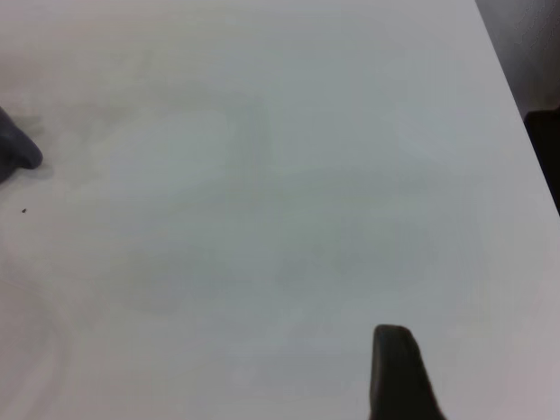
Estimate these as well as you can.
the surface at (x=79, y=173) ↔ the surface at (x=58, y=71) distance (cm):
15.6
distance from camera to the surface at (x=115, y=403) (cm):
45.8
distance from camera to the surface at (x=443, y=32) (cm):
66.4
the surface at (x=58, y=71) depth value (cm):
65.5
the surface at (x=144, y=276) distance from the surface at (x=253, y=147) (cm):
17.9
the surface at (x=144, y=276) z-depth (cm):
51.6
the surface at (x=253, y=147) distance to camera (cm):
58.8
